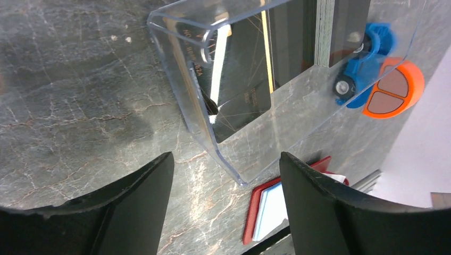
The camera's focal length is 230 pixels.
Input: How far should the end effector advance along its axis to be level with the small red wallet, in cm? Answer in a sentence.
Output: Counting only the direction the gripper points, the small red wallet is ahead of the jaw tips by 9.7 cm.
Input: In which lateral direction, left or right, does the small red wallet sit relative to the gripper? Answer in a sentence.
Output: In the photo, the small red wallet is found to the right of the gripper.
